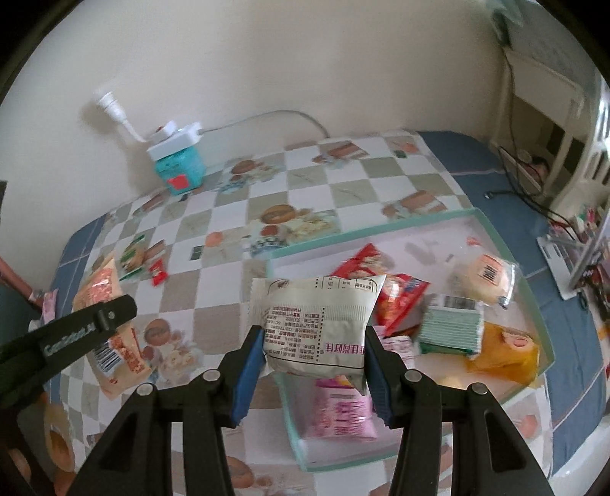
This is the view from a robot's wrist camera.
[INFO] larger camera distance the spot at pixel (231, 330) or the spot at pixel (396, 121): spot at pixel (396, 121)
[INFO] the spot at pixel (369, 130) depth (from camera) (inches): 17.2
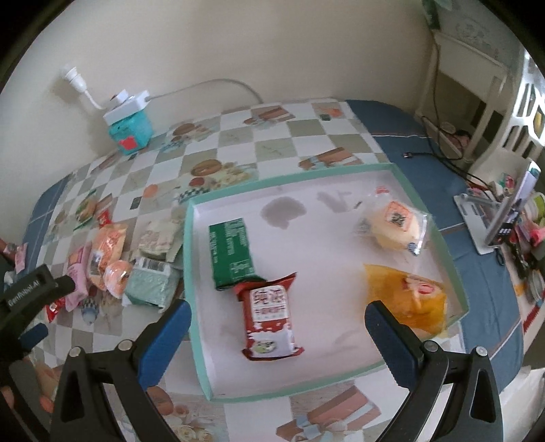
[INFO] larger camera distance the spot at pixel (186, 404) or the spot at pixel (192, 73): spot at pixel (192, 73)
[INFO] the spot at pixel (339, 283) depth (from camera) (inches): 8.4
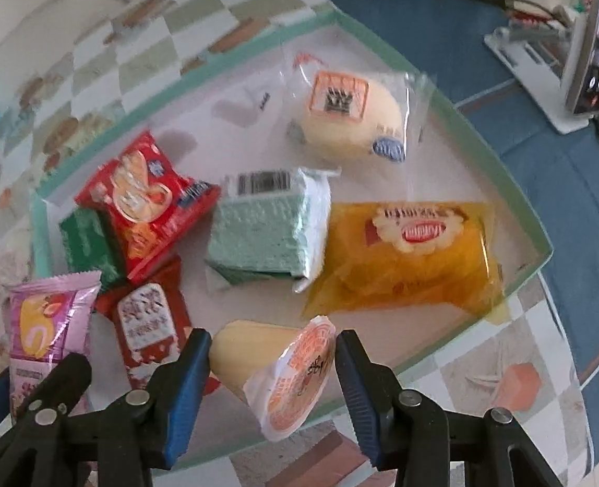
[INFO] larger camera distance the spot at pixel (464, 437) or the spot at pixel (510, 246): spot at pixel (510, 246)
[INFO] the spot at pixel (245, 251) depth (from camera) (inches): 5.9
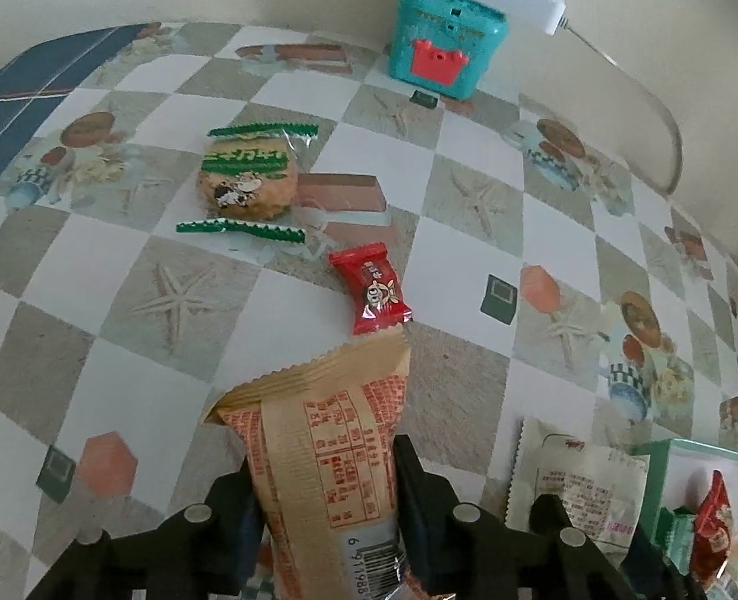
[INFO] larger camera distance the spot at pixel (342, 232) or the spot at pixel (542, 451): spot at pixel (342, 232)
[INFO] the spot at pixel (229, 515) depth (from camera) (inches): 2.8
